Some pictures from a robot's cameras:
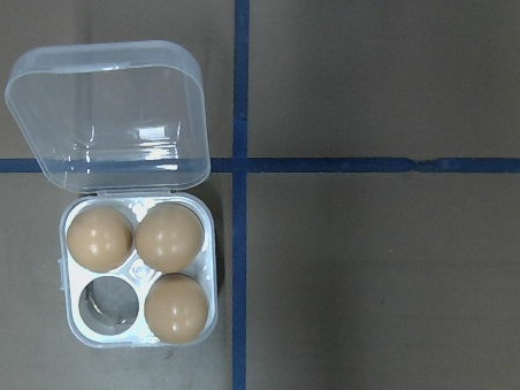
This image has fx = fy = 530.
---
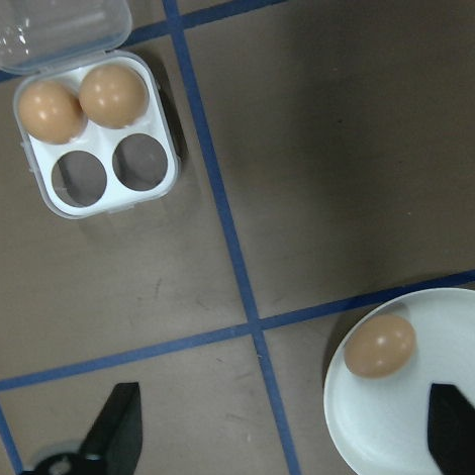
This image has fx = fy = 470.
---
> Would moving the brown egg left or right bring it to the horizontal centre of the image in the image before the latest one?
Right
